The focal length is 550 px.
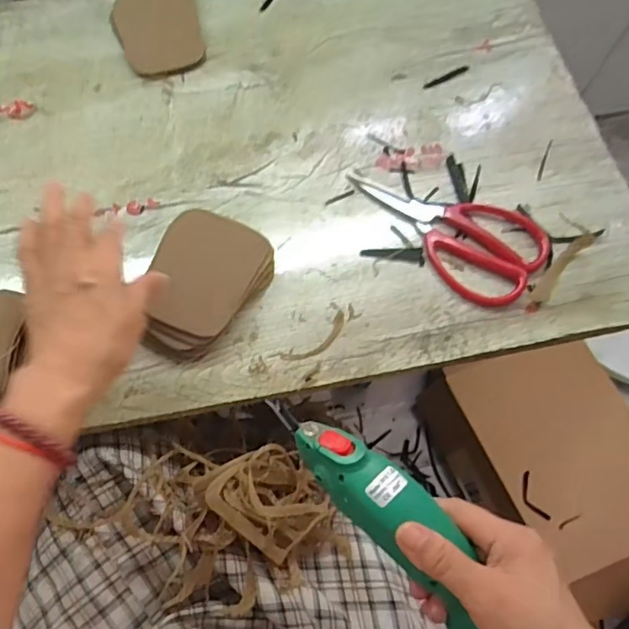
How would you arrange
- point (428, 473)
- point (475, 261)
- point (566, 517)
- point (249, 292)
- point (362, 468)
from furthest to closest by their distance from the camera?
point (428, 473)
point (566, 517)
point (475, 261)
point (249, 292)
point (362, 468)

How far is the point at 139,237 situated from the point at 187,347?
135mm

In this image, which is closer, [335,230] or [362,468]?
[362,468]

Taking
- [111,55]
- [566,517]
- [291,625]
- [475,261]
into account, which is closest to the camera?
[291,625]

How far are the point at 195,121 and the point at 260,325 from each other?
250 millimetres

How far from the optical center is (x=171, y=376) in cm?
46.4

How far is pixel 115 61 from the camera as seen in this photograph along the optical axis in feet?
2.108

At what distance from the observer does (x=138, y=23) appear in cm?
65.2

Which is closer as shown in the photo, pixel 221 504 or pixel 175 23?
pixel 221 504

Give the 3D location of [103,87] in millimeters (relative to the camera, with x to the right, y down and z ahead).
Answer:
(-236, -244, 623)

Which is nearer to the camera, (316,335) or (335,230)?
(316,335)

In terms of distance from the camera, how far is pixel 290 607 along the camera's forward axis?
0.405 m

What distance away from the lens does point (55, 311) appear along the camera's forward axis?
343 mm

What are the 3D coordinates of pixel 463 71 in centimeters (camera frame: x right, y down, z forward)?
(14.8, -24.9, 67.5)

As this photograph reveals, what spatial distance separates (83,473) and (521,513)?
716 millimetres

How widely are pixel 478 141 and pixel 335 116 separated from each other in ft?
0.479

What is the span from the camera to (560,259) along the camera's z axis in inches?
22.27

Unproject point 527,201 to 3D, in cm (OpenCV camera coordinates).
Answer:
(19.5, -10.0, 59.6)

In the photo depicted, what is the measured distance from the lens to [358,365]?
0.493 meters

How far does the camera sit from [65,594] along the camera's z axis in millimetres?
385

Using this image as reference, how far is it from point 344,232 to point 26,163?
0.331 meters

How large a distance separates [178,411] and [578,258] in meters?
0.390

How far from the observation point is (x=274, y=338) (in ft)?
1.620
